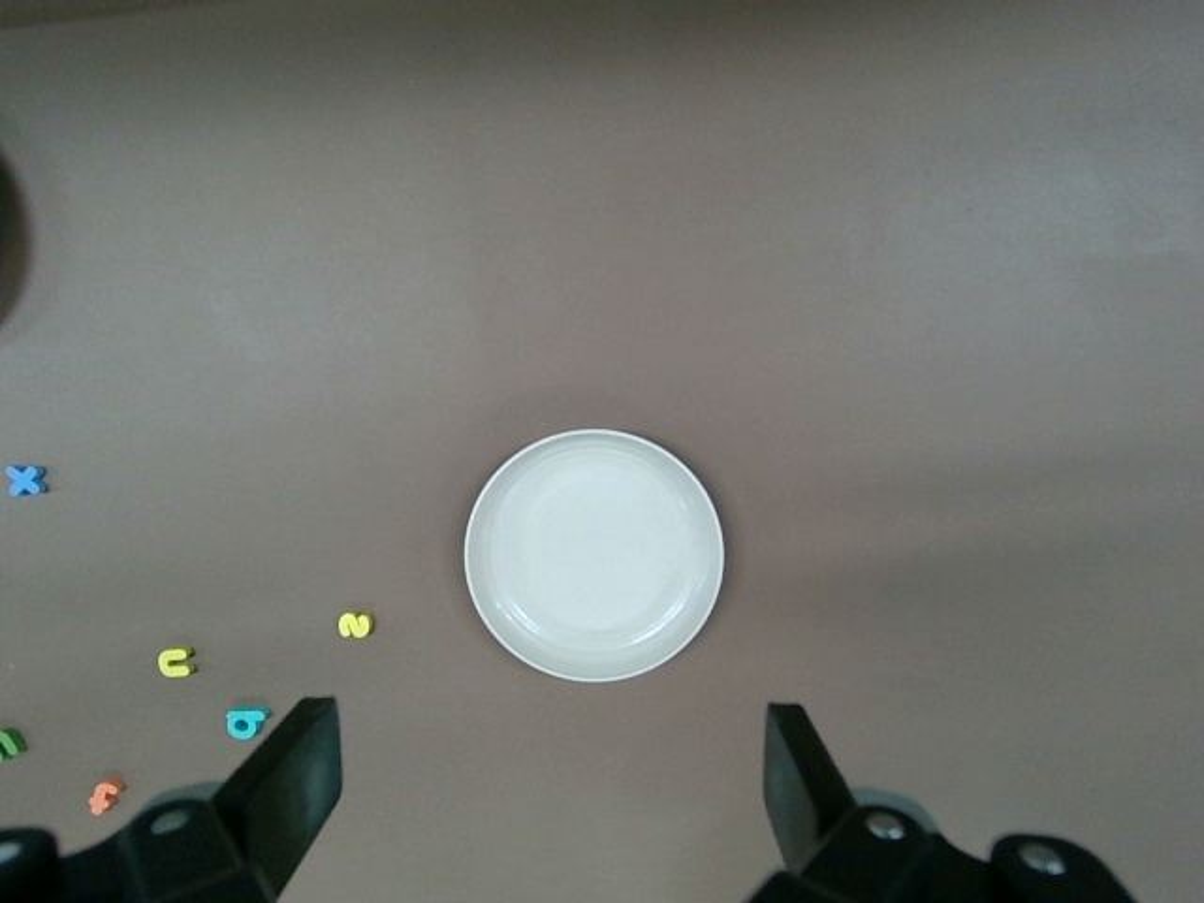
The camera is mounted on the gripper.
Operator: Teleop here, how wide is the plate so I can set the jaws? (in centimetres) Just the number.
Robot: 19.8
Operator: Find the distance between the plate and the camera. (in centimetres) Just the number.
Robot: 57.4
